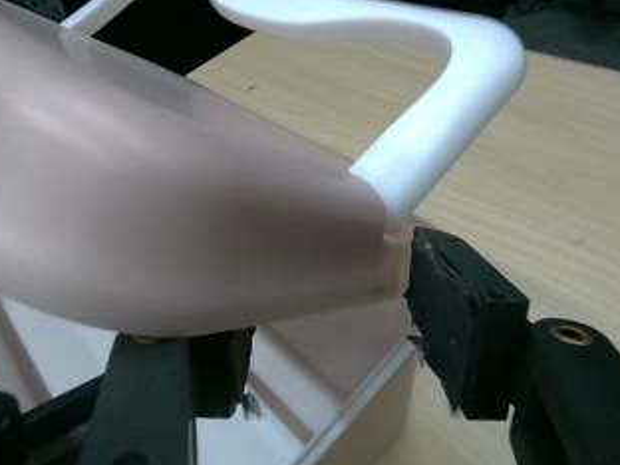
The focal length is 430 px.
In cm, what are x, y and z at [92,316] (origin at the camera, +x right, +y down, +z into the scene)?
(-3.3, 1.3, 6.3)

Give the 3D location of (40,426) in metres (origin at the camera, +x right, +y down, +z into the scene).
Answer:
(-0.039, 0.028, 0.061)

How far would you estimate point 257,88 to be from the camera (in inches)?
20.78

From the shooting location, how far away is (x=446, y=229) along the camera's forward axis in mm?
354

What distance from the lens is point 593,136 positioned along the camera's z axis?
392 millimetres

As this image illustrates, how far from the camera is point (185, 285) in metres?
0.065

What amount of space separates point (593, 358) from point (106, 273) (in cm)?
7.3

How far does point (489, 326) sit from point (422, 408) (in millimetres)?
223

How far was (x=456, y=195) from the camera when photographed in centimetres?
37.4

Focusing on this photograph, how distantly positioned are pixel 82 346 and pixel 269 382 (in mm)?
139

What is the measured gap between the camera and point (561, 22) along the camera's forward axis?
164.4cm

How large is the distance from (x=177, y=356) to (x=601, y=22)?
2040 mm

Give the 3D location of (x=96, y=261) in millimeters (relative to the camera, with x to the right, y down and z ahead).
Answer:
(-30, 4, 60)

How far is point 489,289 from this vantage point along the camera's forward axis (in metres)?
0.076

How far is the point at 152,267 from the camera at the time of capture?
62mm

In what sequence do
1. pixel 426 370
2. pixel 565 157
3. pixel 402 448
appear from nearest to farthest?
pixel 402 448
pixel 426 370
pixel 565 157

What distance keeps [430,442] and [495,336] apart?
21.9 centimetres

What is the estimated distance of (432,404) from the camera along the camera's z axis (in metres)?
0.272

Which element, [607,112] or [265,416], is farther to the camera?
[607,112]

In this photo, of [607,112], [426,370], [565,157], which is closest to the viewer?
[426,370]

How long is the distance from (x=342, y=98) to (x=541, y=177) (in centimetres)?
22.2

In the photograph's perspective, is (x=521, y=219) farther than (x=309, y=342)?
Yes
